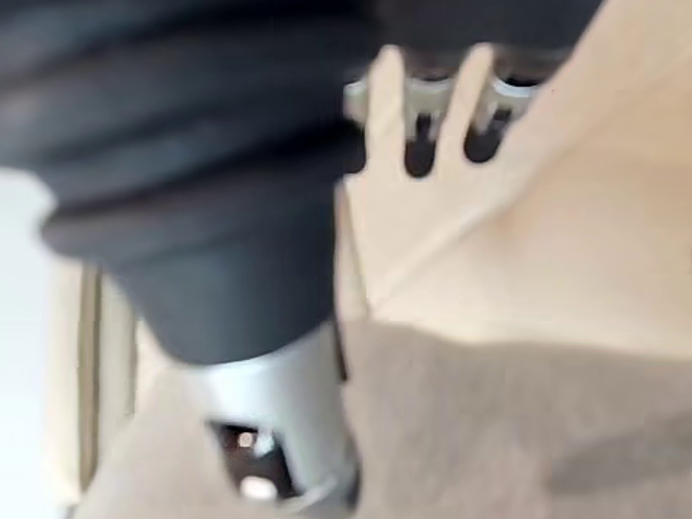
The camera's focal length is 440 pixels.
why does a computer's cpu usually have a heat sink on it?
it draws heat away from the chip so it doesn't overheat.
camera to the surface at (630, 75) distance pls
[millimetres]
287 millimetres
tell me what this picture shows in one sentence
it's a blurry close-up of a black ridged part with a silvery tip, in front of pale beige surfaces and a brownish-grey area, with some slots near the top.
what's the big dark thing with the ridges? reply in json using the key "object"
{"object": "black ribbed sleeve-like part that narrows to a silvery metal tip"}
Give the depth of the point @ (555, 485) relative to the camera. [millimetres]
96 millimetres
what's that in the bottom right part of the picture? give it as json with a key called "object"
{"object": "brownish-grey surface with a soft, fabric-like look"}
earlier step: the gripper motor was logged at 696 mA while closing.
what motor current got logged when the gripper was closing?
696 mA
